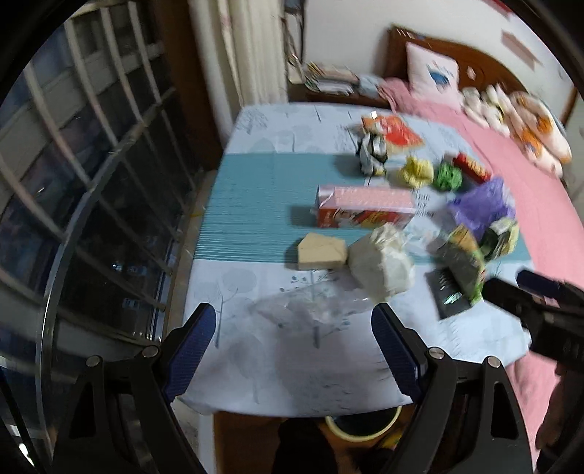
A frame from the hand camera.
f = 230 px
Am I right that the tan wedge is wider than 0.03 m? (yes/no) yes
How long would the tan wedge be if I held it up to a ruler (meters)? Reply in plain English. The longest side of the tan wedge is approximately 0.061 m.
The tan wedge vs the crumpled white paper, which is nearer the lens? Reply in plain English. Comparing the tan wedge and the crumpled white paper, the smaller distance from the camera belongs to the crumpled white paper.
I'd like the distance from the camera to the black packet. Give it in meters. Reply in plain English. The depth of the black packet is 0.253 m.
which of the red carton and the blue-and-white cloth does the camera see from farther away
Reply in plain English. Comparing the red carton with the blue-and-white cloth, the object at greater depth is the blue-and-white cloth.
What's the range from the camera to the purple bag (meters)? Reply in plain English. The purple bag appears at a camera distance of 0.266 m.
